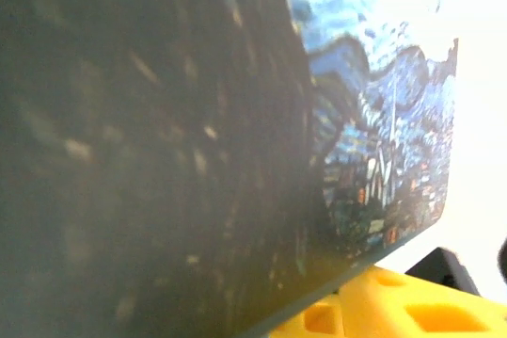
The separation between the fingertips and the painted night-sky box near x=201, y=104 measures 59 millimeters.
